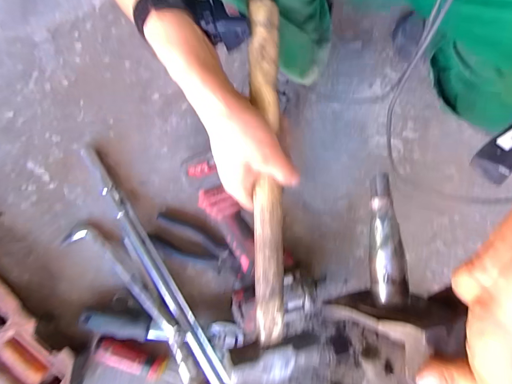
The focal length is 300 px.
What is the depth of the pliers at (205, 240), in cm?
47.5
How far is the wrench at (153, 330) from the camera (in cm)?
43.7
